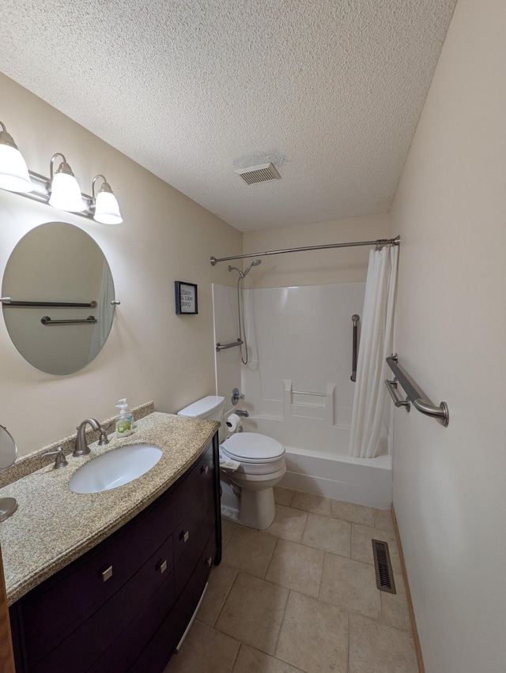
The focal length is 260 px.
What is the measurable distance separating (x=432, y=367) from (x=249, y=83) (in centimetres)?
126

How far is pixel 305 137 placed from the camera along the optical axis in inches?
50.3

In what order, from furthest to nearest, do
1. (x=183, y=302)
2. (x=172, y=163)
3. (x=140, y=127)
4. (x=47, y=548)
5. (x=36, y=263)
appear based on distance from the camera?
(x=183, y=302)
(x=172, y=163)
(x=140, y=127)
(x=36, y=263)
(x=47, y=548)

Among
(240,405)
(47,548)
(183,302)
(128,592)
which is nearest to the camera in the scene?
(47,548)

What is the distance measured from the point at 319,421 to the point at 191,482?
163 cm

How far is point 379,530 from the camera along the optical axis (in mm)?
1750

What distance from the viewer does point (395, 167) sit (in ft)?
5.05

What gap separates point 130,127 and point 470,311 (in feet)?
4.98

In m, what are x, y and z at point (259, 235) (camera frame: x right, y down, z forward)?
(0.07, -1.03, 2.67)

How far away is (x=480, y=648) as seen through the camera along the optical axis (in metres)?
0.56

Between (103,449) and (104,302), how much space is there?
0.67 metres

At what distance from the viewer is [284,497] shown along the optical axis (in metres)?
2.09

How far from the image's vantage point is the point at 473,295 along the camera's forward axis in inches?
24.8

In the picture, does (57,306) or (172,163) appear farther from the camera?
(172,163)

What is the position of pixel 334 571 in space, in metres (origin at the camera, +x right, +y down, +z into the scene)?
(0.46, 1.33, 1.47)

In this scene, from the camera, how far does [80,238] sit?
116 cm

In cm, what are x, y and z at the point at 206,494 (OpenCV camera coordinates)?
(-23, 77, 127)

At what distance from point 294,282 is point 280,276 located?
0.16 meters

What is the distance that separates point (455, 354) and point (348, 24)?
3.40 ft

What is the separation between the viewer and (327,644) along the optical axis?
3.75 ft

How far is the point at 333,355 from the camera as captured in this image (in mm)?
2418

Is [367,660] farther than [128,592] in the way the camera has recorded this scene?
Yes

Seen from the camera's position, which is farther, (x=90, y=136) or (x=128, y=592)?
(x=90, y=136)
